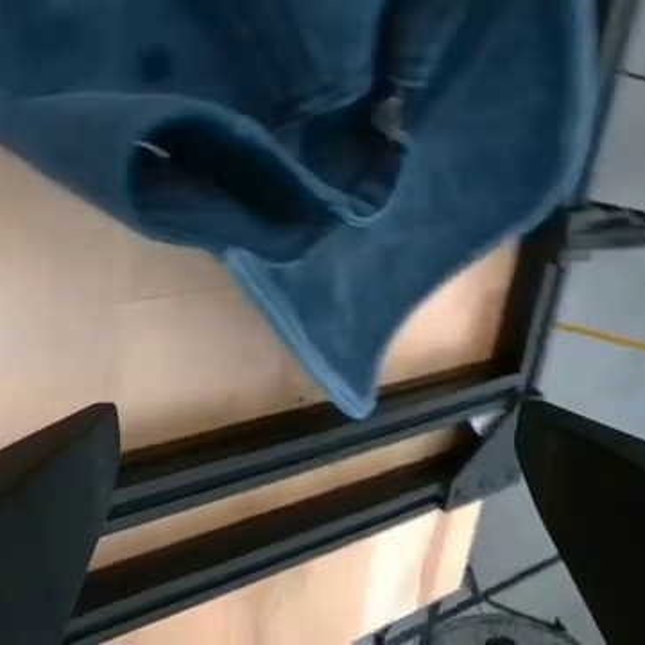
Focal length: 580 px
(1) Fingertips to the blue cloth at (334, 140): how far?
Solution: 0.117 m
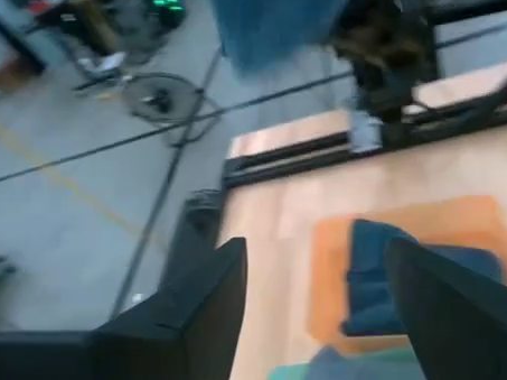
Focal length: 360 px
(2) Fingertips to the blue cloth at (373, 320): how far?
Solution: 0.387 m
